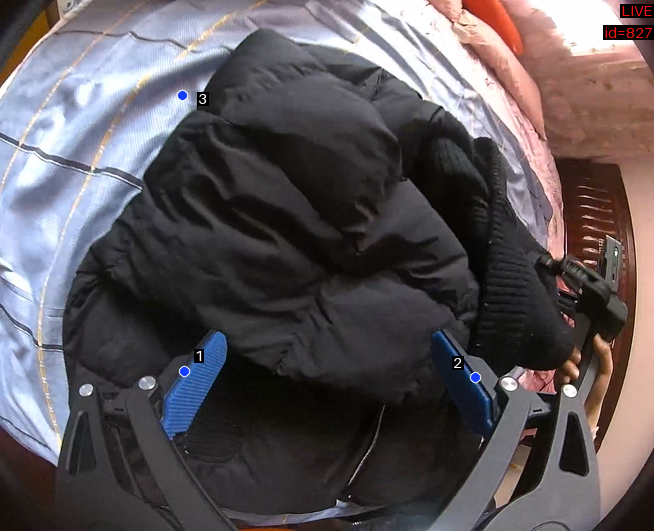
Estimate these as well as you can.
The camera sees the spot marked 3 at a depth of 131 millimeters.
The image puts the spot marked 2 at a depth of 71 millimeters.
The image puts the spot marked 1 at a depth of 71 millimeters.
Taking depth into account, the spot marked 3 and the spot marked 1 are 181 millimeters apart.
